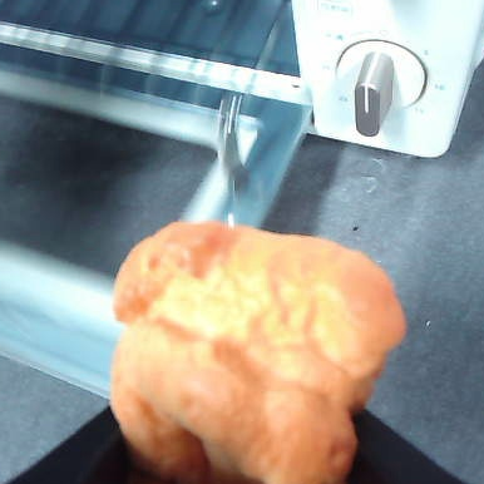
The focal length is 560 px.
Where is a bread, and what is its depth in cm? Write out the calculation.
Location: (252, 347)
Opposite edges: (110, 396), (369, 396)
Apparent span = 369 - 110 = 259 px
Real span ≈ 4.3 cm
Distance = focal length * real span / apparent span = 560 * 4.3 / 259 = 9.3 cm
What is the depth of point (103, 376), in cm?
28.8
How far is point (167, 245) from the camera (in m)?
0.097
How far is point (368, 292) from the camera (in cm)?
9.2
